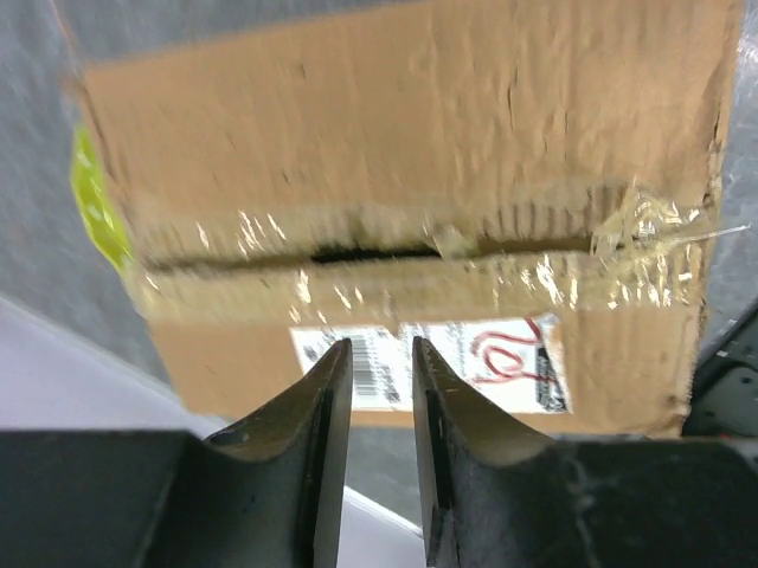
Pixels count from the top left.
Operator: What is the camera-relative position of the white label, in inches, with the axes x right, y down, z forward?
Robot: (2.2, 1.3, 8.1)
